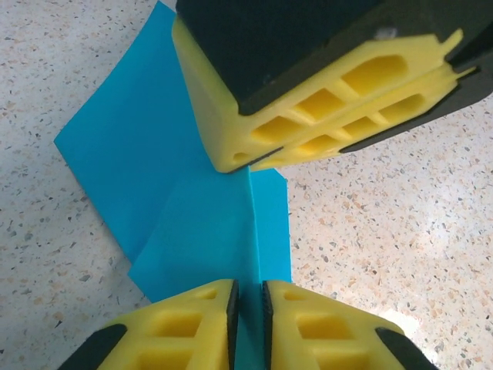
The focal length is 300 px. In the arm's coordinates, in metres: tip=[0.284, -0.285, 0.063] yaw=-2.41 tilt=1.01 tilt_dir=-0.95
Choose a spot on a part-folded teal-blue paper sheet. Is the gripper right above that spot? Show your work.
Part-folded teal-blue paper sheet: pixel (190, 225)
Where the gripper would land: (250, 294)
Error right in the image ≈ -0.020 m
Error up in the image ≈ 0.025 m
Image right, in the arm's axes = (cos(yaw), sin(yaw)) = (cos(-2.41), sin(-2.41)) = (-0.744, -0.668)
Image up, in the arm's axes = (-sin(yaw), cos(yaw)) = (0.668, -0.744)
Move = error right × image right + error up × image up = -0.020 × (-0.744, -0.668) + 0.025 × (0.668, -0.744) = (0.032, -0.005) m
Target = tip + move = (0.284, -0.285) + (0.032, -0.005) = (0.316, -0.290) m
Distance to move = √(0.032² + (-0.005)²) = 0.032 m
Lined up (within 0.02 m)? 0.032 ≥ 0.02, so no
